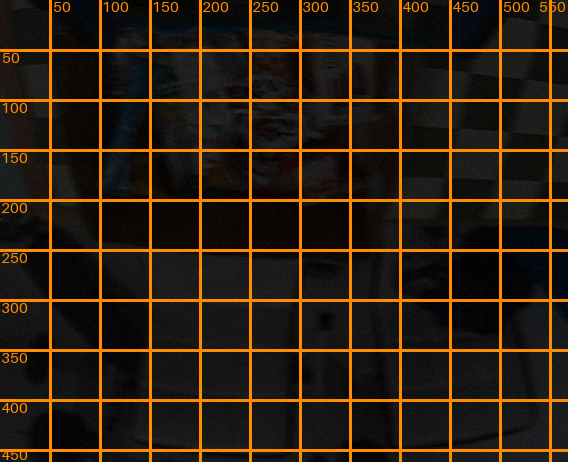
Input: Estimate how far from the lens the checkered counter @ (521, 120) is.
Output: 46.7 cm.
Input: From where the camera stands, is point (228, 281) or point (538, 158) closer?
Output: Point (538, 158).
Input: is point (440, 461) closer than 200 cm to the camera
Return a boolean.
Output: True
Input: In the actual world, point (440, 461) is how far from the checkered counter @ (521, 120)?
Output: 144.3 cm.
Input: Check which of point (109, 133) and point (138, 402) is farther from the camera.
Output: Point (138, 402).
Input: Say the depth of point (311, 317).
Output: 181.2 cm.
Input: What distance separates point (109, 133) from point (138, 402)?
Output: 72.4 cm.
